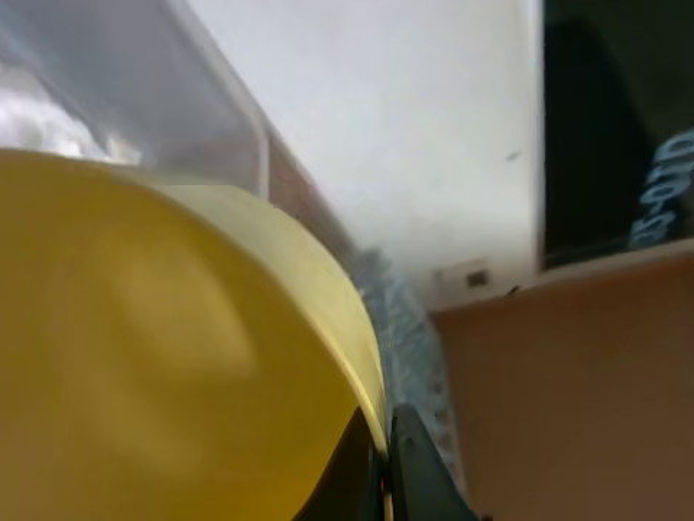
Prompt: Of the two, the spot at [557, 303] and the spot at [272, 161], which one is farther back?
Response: the spot at [557, 303]

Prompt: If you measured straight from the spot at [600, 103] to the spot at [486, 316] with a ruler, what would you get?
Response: 64.5 centimetres

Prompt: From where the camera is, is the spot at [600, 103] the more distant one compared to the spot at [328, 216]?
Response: no

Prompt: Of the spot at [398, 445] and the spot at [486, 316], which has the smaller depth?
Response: the spot at [398, 445]

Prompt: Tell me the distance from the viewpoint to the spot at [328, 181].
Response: 79.3 centimetres

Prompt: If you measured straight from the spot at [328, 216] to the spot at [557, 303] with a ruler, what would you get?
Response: 69.1 centimetres

